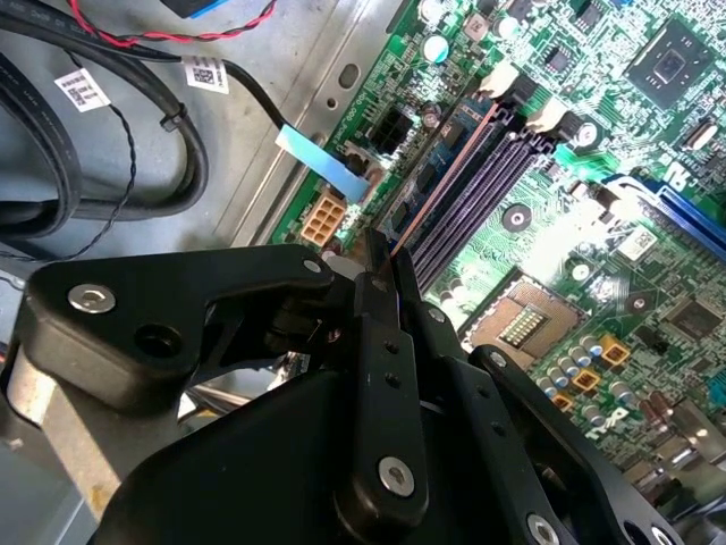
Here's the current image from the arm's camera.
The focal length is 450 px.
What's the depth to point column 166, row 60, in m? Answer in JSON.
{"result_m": 0.148}
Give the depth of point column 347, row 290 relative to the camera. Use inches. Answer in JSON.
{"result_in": 4.7}
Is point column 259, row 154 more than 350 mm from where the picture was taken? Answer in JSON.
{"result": false}
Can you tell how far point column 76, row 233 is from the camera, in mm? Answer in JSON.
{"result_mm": 196}
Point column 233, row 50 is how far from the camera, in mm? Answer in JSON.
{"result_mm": 162}
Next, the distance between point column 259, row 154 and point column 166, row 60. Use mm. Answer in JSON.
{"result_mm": 48}
